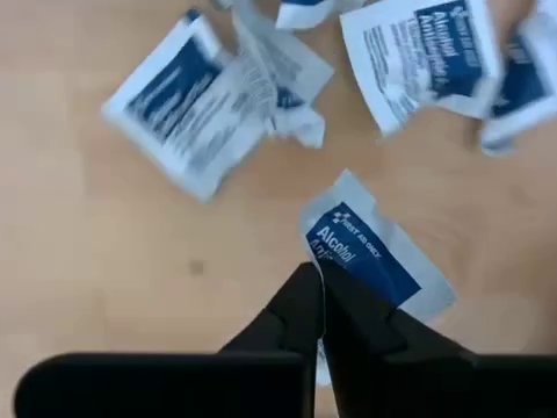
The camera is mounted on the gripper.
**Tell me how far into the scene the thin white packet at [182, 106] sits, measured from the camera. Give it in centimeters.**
13.7

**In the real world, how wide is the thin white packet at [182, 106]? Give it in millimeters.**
48

